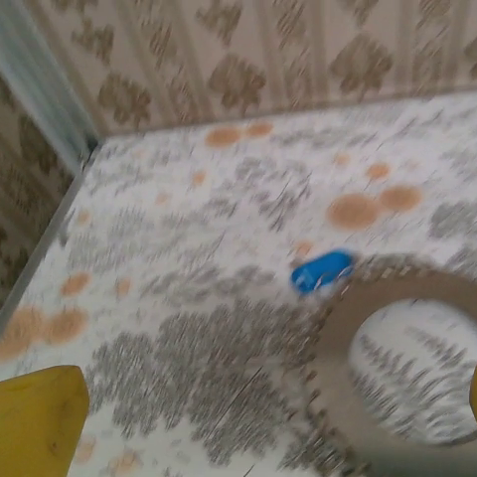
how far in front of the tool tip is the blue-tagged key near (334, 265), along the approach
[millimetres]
Something like 176 mm.

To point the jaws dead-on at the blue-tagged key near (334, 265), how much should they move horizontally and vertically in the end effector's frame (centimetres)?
Move the gripper 4.4 cm to the right and 6.8 cm down.

